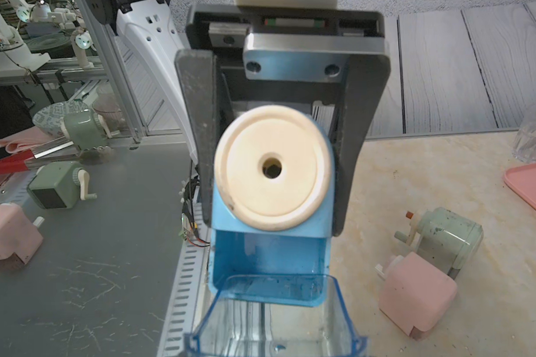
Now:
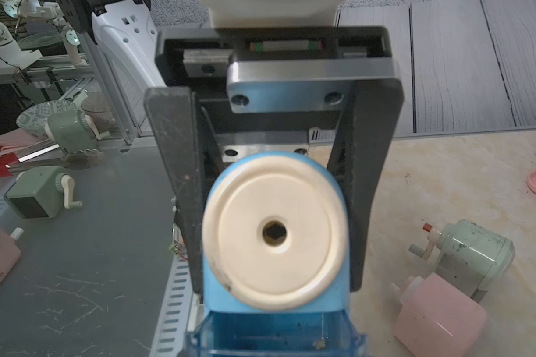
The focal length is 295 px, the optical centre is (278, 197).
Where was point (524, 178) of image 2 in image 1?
[501, 174]
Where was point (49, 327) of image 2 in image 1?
[73, 303]
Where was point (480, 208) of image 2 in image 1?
[460, 200]
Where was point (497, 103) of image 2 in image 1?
[480, 106]
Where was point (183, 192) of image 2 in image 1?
moved
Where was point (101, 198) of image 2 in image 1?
[114, 191]
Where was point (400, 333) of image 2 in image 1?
[384, 305]
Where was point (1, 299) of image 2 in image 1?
[27, 279]
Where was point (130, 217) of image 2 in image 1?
[142, 208]
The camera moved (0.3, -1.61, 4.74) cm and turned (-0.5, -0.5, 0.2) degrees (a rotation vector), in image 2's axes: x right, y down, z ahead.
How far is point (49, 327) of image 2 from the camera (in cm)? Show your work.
In image 1: (73, 303)
Lens distortion: small, but non-square pixels can throw off triangulation
Depth by eye ≈ 36.9 cm
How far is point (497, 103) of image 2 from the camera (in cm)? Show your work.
In image 1: (480, 106)
Lens distortion: small, but non-square pixels can throw off triangulation
Depth by eye ≈ 65.0 cm
